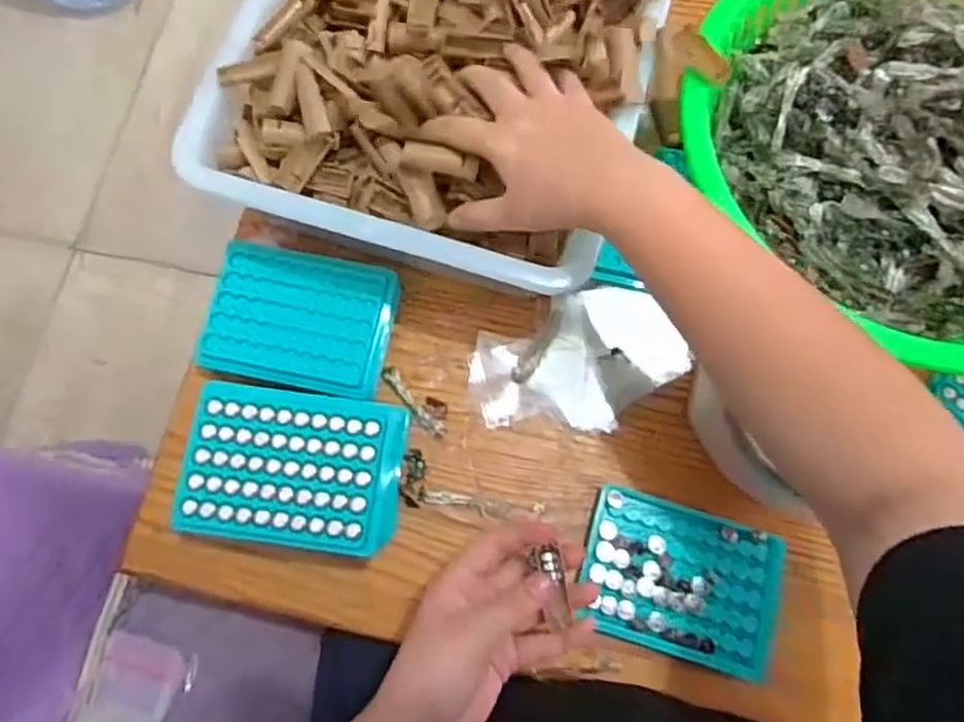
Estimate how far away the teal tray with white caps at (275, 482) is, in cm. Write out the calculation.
Edge pixels: (184, 455), (399, 485)
Real span ≈ 14.5 cm
Span in pixels = √((399 − 184)² + (485 − 455)²) = 217 px
Focal length ≈ 710 px
Distance = focal length × real span / span in pixels = 710 × 14.5 / 217 = 47.4 cm
